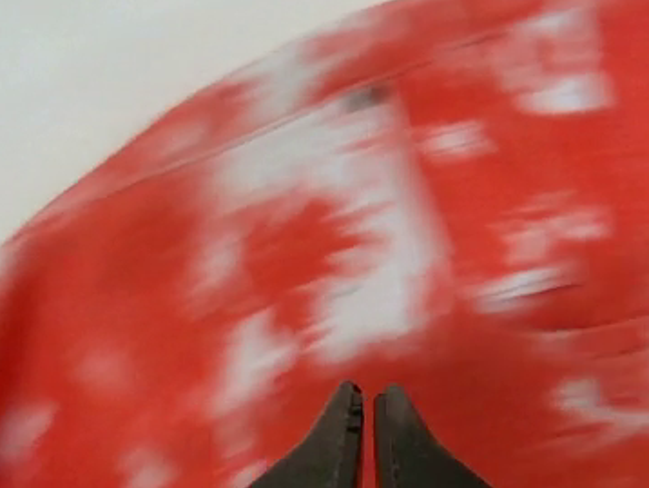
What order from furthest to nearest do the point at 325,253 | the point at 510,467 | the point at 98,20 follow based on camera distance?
the point at 98,20 > the point at 325,253 > the point at 510,467

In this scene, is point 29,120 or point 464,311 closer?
point 464,311

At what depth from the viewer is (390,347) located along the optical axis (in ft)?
0.771

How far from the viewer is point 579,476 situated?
0.201 m

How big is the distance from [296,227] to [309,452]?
0.520 feet

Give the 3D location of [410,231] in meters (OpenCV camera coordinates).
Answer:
(0.030, -0.004, 0.243)

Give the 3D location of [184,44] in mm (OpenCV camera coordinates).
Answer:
(-54, -77, 281)

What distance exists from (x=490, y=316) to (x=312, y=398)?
0.217ft

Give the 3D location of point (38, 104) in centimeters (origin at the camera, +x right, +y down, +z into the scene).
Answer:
(-11.8, -5.8, 30.4)

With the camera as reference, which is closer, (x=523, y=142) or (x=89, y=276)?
(x=523, y=142)

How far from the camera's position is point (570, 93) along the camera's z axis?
0.225 metres

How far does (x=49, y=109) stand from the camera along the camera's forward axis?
302 millimetres

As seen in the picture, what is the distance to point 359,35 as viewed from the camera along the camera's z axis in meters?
0.254

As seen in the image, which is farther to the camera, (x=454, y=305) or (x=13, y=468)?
(x=13, y=468)

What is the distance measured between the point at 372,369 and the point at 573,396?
2.58 inches

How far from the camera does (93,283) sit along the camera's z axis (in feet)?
0.916

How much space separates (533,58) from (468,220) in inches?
2.23

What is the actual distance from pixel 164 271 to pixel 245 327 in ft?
0.130

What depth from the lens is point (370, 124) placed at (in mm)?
251

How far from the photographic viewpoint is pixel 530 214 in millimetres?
228

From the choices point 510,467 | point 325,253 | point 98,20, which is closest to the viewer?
point 510,467

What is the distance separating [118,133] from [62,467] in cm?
13.1

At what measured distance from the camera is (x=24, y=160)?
12.02 inches
